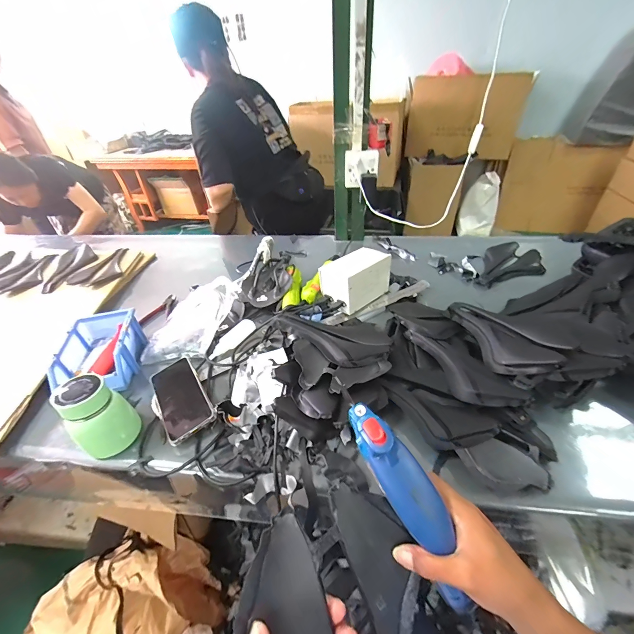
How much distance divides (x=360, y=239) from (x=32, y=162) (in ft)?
5.57

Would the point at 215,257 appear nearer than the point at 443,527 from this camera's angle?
No

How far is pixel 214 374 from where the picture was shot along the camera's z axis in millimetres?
609

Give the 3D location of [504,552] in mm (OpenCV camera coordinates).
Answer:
(155, 194, 256)

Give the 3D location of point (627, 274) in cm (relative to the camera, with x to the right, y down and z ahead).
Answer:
(67.0, -9.3, 66.7)

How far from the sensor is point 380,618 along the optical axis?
25.4 centimetres

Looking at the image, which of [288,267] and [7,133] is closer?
[288,267]

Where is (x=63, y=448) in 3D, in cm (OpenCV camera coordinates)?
(-42.3, 21.9, 51.6)

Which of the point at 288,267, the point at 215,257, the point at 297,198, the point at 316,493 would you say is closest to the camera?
the point at 316,493

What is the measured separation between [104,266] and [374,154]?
2.713 feet

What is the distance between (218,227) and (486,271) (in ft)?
3.69

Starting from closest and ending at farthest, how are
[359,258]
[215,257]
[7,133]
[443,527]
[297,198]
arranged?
[443,527] < [359,258] < [215,257] < [297,198] < [7,133]

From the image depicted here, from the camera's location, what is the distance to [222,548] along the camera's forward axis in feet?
2.96

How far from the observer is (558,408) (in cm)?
49.8

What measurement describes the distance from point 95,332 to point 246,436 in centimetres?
43.8

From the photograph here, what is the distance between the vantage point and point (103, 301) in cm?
80.7

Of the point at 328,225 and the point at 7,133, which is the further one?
the point at 7,133

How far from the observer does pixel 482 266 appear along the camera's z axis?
0.87 m

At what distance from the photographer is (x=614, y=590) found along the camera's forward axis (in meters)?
0.89

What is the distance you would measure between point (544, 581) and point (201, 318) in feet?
3.79

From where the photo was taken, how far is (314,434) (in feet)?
1.56

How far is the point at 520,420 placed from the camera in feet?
1.57

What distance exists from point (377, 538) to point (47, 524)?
135.5cm
